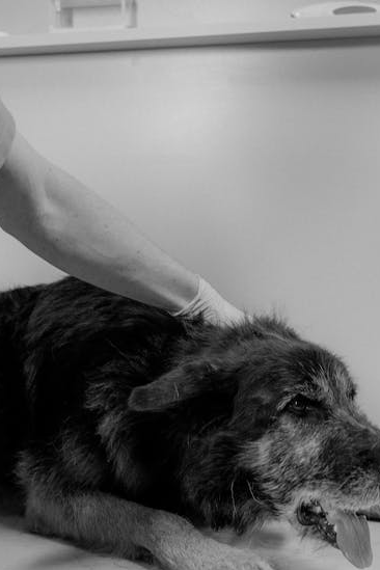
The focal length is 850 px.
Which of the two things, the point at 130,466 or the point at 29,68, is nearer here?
the point at 130,466

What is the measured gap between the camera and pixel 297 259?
1553mm

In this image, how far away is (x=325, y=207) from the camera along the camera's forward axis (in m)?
1.54

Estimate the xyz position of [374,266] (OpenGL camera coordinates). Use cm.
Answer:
(33, 3, -153)

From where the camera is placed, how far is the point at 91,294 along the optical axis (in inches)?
52.9

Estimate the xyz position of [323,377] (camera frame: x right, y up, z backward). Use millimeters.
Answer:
(190, -132, -1214)

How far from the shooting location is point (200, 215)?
1573 mm

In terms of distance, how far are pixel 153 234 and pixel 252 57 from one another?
36 centimetres

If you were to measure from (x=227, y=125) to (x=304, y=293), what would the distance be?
13.2 inches

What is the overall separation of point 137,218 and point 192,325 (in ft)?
1.20

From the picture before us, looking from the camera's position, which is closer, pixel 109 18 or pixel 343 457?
pixel 343 457

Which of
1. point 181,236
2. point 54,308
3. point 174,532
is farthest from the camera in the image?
point 181,236

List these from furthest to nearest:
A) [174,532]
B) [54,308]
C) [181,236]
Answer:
1. [181,236]
2. [54,308]
3. [174,532]

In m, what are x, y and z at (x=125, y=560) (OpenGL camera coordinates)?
(-0.09, -0.37, -1.13)

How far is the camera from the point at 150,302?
1202mm

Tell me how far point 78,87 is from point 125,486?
76 centimetres

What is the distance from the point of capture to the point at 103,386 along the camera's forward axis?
1237 millimetres

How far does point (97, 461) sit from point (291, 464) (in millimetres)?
279

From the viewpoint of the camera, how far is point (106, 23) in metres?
1.57

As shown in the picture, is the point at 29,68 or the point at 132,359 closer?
the point at 132,359

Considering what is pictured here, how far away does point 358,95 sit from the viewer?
5.00 feet

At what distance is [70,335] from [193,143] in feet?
1.55

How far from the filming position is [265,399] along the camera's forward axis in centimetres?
116
